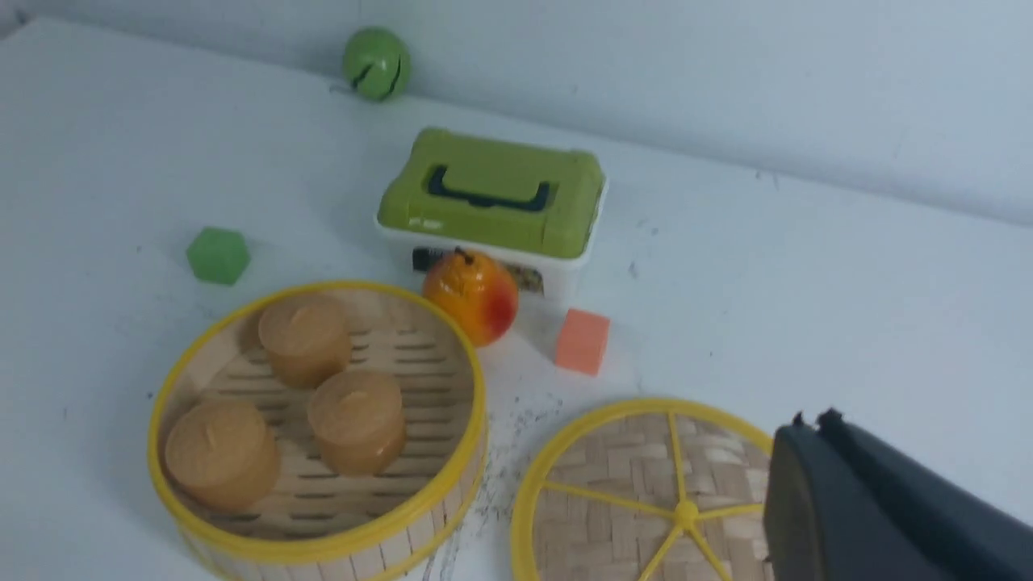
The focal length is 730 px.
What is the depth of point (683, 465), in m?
0.515
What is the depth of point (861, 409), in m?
0.585
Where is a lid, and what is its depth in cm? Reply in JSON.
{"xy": [493, 192], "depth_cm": 64.0}
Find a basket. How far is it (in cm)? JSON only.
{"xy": [335, 529], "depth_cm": 47.8}
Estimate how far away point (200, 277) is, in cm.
66.2
